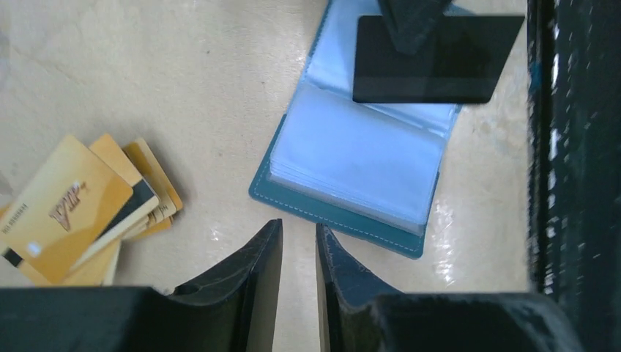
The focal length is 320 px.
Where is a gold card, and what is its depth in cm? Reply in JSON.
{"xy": [76, 193], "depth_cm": 19.3}
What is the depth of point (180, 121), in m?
0.214
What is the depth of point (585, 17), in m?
0.190
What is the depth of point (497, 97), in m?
0.202
